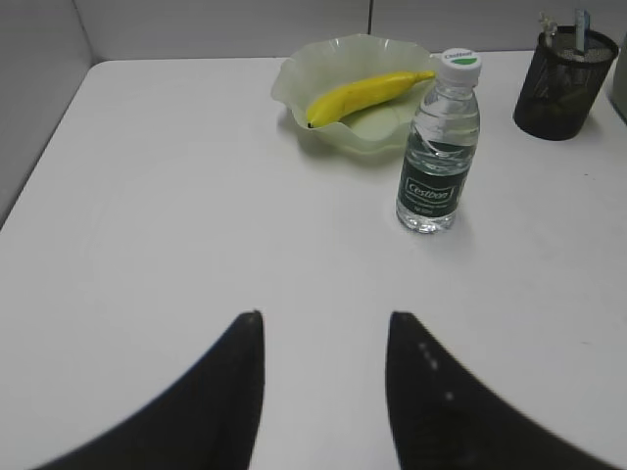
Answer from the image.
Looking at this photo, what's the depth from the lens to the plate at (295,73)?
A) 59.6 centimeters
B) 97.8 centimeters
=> A
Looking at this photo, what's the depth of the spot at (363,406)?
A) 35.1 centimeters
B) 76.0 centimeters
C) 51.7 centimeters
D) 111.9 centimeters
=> A
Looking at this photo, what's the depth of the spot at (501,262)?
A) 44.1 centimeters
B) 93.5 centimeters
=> A
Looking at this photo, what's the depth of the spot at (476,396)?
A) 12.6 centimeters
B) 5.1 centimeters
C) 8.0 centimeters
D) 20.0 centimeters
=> C
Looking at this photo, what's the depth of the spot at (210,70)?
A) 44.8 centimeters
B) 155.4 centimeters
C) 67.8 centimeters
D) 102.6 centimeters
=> C
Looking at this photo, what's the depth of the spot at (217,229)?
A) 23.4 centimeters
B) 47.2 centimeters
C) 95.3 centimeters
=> B
